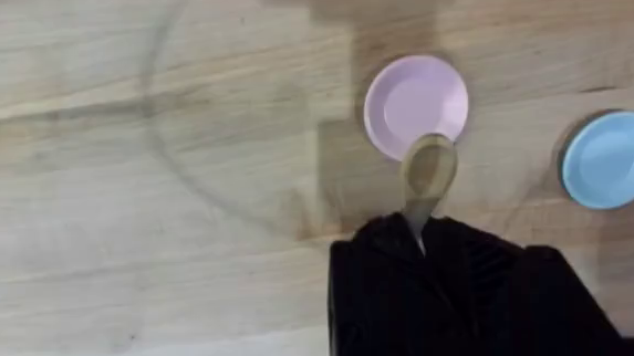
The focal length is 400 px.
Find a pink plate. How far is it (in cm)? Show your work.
Location: (416, 98)
Edges: (364, 124), (464, 84)
Size in pixels = √((464 - 364)² + (124 - 84)²) = 108 px
Physical size ≈ 8.0 cm
Distance from the camera = focal length · physical size / size in pixels = 400 · 8.0 / 108 = 29.6 cm
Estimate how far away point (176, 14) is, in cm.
29.0
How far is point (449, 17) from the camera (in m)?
0.295
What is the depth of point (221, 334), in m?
0.381
